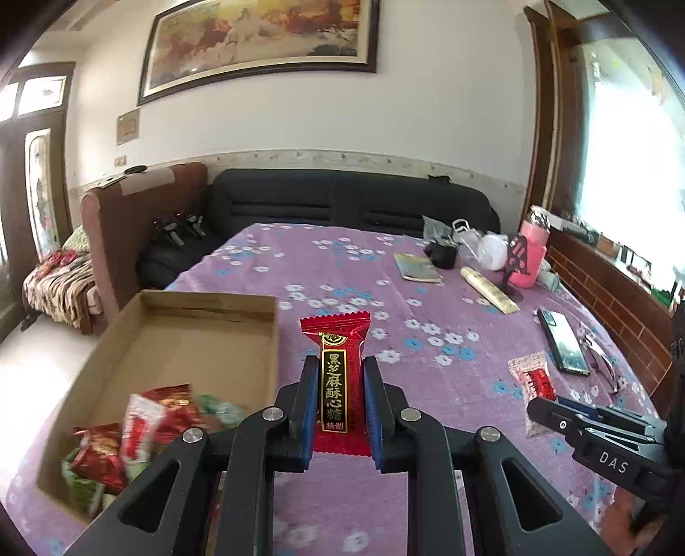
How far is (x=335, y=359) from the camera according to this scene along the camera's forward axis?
11.3 centimetres

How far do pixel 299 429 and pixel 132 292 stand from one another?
144.9 cm

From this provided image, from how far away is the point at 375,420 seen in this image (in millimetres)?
78

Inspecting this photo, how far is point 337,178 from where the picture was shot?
1437mm

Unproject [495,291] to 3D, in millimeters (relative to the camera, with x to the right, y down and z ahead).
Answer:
(299, -8, 436)

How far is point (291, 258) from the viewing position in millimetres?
520

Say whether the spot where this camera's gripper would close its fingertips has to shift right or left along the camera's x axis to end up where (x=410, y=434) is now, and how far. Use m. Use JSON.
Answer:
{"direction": "right", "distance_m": 0.022}

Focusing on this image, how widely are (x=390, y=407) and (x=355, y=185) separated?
1506 millimetres

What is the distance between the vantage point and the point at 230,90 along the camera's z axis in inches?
51.06

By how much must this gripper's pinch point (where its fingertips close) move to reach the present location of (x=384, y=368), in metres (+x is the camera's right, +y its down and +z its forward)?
(0.053, 0.049, 0.158)

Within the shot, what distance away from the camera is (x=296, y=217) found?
1.493 m

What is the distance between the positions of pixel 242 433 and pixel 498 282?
1.923ft

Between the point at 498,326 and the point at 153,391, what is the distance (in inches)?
18.34

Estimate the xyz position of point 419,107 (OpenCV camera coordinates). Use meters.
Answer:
(0.523, -1.213, 1.329)

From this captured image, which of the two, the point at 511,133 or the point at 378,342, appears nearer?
the point at 378,342

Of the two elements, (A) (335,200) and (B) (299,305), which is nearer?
(B) (299,305)

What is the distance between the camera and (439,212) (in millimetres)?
1437

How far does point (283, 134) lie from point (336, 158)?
401 millimetres

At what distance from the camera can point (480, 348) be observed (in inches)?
12.75

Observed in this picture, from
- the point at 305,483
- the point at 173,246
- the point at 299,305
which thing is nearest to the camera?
the point at 305,483

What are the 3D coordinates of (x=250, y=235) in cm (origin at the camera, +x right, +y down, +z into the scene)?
(-21.7, -14.8, 61.4)

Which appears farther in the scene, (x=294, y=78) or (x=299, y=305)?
(x=294, y=78)

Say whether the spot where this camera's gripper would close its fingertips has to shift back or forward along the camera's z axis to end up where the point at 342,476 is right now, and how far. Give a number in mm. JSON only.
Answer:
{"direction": "forward", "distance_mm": 45}

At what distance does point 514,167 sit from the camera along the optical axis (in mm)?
1425

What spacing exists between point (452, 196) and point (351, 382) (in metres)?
1.621

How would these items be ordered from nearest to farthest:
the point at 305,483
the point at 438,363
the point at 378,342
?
the point at 305,483, the point at 438,363, the point at 378,342

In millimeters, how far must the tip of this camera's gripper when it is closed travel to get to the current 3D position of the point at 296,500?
127
